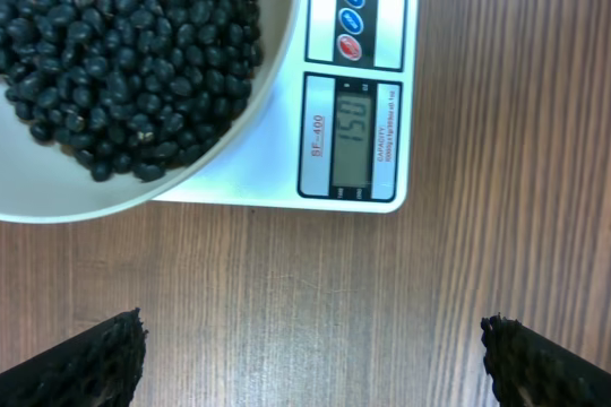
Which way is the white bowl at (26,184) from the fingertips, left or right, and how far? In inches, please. left by 4.6 inches
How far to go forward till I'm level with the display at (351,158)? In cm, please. 12.1 centimetres
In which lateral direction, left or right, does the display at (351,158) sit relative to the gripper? right
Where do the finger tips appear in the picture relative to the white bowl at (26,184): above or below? below
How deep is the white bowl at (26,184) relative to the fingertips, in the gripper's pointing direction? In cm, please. 6.3 centimetres
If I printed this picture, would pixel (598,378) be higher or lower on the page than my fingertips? lower
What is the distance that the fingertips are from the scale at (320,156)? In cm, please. 12.0 centimetres
